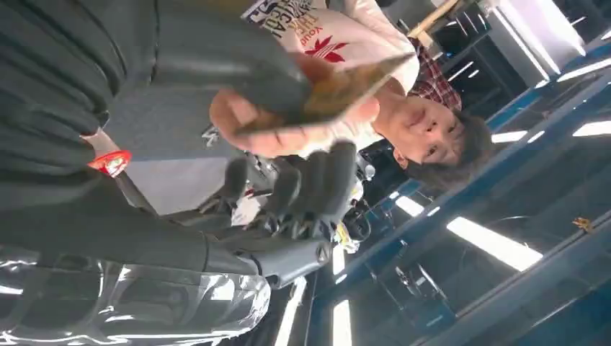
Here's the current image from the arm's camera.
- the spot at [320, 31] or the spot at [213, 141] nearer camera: the spot at [320, 31]
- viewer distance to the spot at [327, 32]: 33.1 inches
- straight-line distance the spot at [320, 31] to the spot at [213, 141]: 123.7 inches
